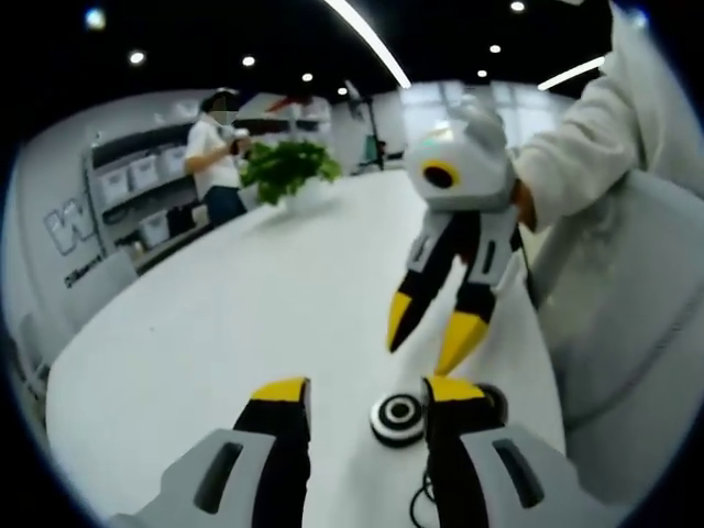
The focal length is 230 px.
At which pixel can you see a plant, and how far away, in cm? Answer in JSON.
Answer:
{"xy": [286, 165], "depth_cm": 68.3}

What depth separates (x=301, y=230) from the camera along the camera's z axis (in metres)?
0.647

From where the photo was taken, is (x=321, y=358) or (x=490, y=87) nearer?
(x=321, y=358)

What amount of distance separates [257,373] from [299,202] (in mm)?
663

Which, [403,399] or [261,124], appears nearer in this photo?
[403,399]

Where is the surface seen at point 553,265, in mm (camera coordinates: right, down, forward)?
(246, -5, 222)

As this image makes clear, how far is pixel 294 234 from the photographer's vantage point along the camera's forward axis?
0.629 metres

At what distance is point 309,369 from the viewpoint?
21.2cm

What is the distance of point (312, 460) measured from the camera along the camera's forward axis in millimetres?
128

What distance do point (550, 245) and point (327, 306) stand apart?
310 mm

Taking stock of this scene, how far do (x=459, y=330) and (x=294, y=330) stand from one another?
0.196 meters

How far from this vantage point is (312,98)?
3297 mm

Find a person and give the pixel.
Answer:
(221, 142)

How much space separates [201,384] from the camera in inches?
7.89

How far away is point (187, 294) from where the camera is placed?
0.427m

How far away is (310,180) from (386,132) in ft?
14.363

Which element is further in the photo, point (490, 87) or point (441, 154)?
point (490, 87)

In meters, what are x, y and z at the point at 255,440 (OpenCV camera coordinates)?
(-0.034, 0.056, 0.056)

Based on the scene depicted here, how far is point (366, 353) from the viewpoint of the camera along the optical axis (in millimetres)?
219
